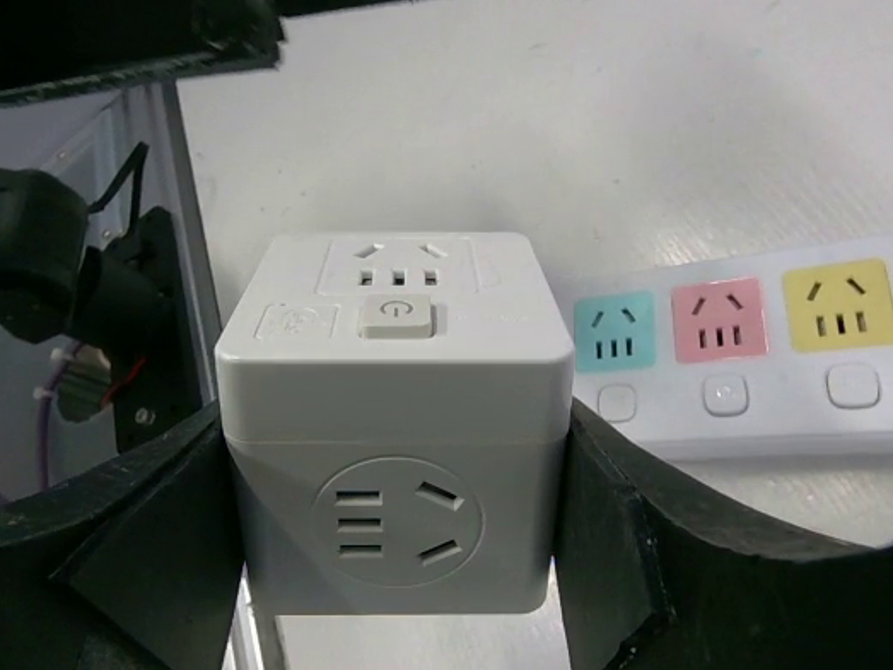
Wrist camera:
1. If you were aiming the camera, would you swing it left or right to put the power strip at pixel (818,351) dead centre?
right
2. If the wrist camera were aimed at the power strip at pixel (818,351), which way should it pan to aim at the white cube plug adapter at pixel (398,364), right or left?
left
